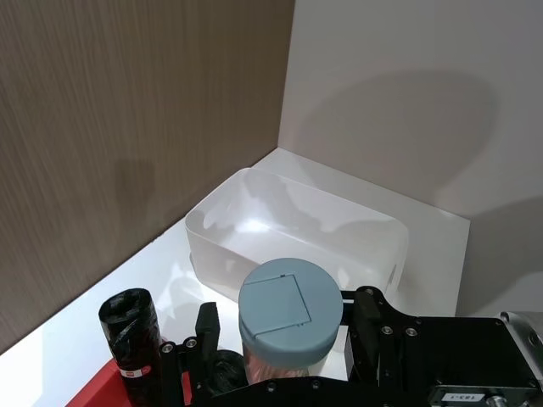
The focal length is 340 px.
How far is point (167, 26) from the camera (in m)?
0.44
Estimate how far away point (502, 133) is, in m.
0.61
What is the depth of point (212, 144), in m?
0.64
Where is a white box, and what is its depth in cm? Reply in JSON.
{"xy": [260, 216], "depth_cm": 64.0}
